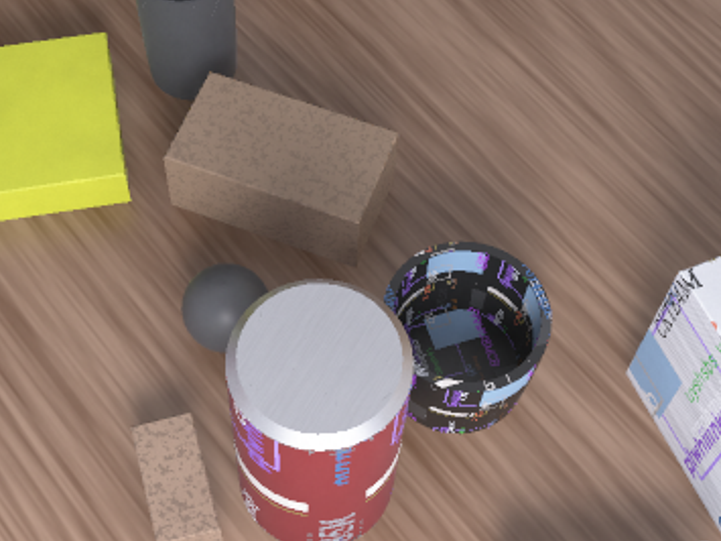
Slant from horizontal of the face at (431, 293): 86°
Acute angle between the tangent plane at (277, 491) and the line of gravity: 0°
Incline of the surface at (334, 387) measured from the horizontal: 0°
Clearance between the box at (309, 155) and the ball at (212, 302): 0.031 meters
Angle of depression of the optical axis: 61°
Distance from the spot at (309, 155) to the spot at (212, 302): 0.084 meters
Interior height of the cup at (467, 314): 0.048 meters
